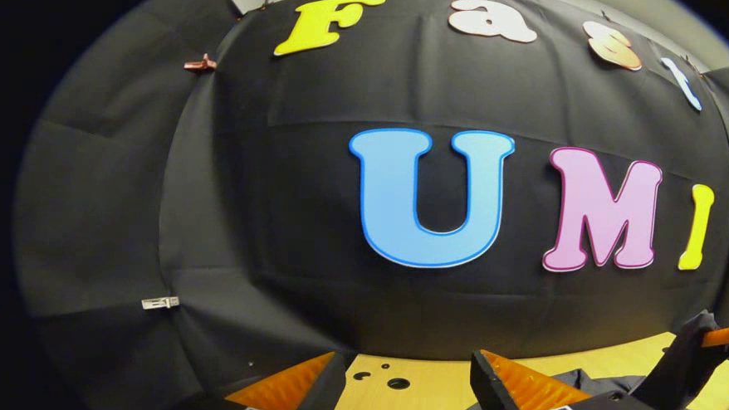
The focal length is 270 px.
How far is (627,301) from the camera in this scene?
389 millimetres

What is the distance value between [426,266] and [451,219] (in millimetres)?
125

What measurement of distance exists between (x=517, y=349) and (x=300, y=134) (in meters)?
0.833

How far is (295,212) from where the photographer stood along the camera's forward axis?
0.609m

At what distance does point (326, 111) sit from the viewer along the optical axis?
0.580m

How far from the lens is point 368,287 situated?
1.897 ft

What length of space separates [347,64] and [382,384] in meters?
0.883

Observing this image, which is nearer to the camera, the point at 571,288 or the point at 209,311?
the point at 571,288

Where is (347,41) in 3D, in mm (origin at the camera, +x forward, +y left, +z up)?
(570, 65, 485)

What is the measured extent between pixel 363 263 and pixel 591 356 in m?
0.737

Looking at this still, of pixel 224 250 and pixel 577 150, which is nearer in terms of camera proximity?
pixel 577 150

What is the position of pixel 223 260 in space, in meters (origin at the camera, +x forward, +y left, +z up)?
(0.611, 0.372, -0.147)

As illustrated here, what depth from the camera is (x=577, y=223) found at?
0.440 m

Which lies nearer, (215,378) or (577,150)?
(577,150)

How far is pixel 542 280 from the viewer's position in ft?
1.540

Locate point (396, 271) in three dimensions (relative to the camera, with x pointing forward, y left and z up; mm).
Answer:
(555, -68, -164)

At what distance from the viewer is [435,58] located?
0.529 metres

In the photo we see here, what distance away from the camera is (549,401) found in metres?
0.053

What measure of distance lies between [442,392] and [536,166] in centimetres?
62.1

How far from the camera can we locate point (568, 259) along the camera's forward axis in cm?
44.6

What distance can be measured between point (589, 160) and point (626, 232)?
224 millimetres
